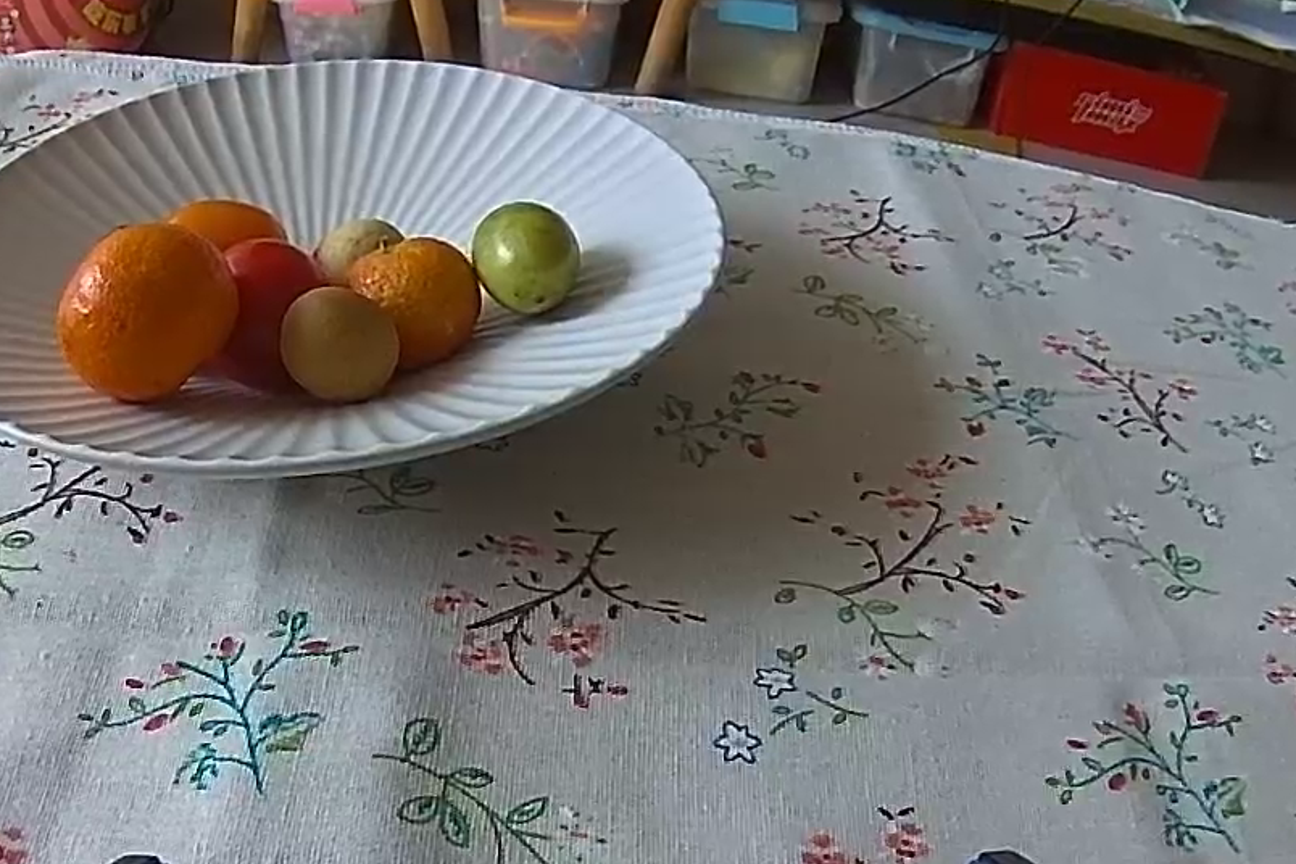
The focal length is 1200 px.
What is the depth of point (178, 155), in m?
0.341
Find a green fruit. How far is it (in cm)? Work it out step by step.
Pixel: (519, 249)
Endpoints: (485, 286), (568, 227)
Size in pixels = √((568 - 485)² + (286 - 227)²) = 102 px
Physical size ≈ 2.5 cm
Distance from the camera = focal length · physical size / size in pixels = 1200 · 2.5 / 102 = 29.4 cm
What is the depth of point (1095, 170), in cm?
118.8
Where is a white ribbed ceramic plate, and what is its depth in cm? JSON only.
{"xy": [421, 147], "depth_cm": 35.3}
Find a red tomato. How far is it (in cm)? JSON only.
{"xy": [270, 271], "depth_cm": 27.5}
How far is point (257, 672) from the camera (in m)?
0.238
